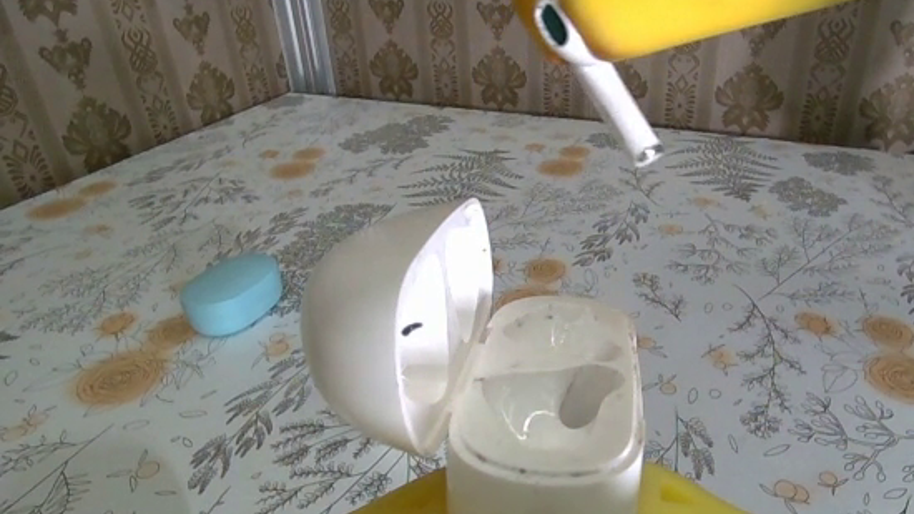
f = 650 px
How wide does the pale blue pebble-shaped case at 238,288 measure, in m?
0.054

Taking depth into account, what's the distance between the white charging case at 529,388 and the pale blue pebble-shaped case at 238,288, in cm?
33.3

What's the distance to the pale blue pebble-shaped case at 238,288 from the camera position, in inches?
14.2

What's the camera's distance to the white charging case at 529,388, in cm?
7.1

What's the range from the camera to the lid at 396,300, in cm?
6.5

